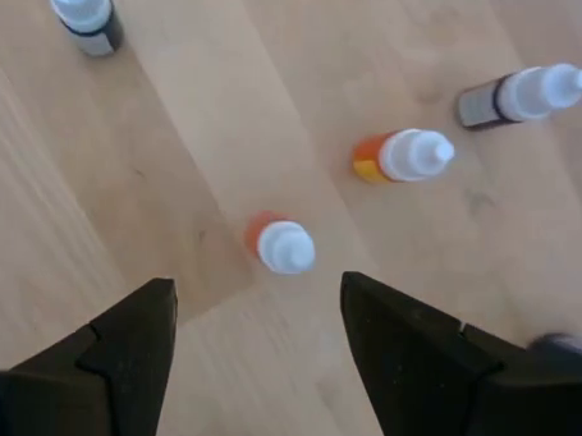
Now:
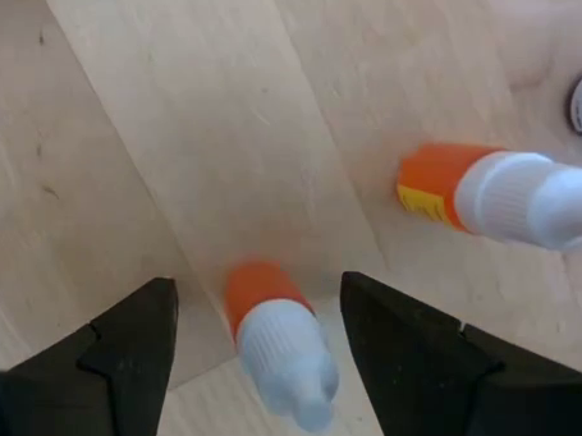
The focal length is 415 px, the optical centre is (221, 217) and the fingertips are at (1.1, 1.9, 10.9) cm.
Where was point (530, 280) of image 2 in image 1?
[451, 225]
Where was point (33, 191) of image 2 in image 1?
[129, 173]
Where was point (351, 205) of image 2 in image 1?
[325, 176]
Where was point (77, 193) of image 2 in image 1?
[156, 175]
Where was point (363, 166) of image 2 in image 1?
[331, 153]
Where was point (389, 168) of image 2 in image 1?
[347, 152]
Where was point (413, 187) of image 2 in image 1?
[360, 160]
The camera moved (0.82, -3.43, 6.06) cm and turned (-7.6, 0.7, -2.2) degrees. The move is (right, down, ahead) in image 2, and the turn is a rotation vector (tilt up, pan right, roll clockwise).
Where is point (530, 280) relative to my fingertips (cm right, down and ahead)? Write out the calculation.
Same point in image 1: (451, 225)
Lens distortion: small
Without the rotation = (451, 225) rotated by (7.6, -0.7, 2.2) degrees = (446, 179)
Shift in y = 179 - 280 = -101 px
Pixels from centre = 179 - 217 = -38 px
Depth = (focal length * move down - pixels from centre * move ahead) / shift = (415 * (-3.43) - (-38) * 6.06) / (-101) = (-1423.45 - (-230.28)) / (-101) = -1193.17 / (-101) = 11.8 cm
Right of the camera = (x - centre x) * depth / focal length = (530 - 221) * 11.8 / 415 = 8.8 cm
Down from the camera = (y - centre y) * depth / focal length = (280 - 217) * 11.8 / 415 = 1.8 cm
From the fingertips = (right, down, depth) - fingertips = (8.8, 1.8, 11.8) - (1.1, 1.9, 10.9) = (7.7, -0.1, 0.9) cm
Between the fingers? no
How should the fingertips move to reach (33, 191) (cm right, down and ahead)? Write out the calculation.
Same point in image 1: (129, 173)
Lens distortion: small
Without the rotation = (129, 173) rotated by (7.6, -0.7, 2.2) degrees = (124, 112)
Shift in x = 124 - 33 = 91 px
Pixels from centre = 124 - 221 = -97 px
Depth = (focal length * move right - pixels from centre * move ahead) / shift = (415 * 0.82 - (-97) * 6.06) / 91 = (340.3 - (-587.82)) / 91 = 928.12 / 91 = 10.2 cm
Right of the camera = (x - centre x) * depth / focal length = (33 - 221) * 10.2 / 415 = -4.6 cm
Down from the camera = (y - centre y) * depth / focal length = (191 - 217) * 10.2 / 415 = -0.6 cm
From the fingertips = (right, down, depth) - fingertips = (-4.6, -0.6, 10.2) - (1.1, 1.9, 10.9) = (-5.7, -2.5, -0.7) cm
Between the fingers? no
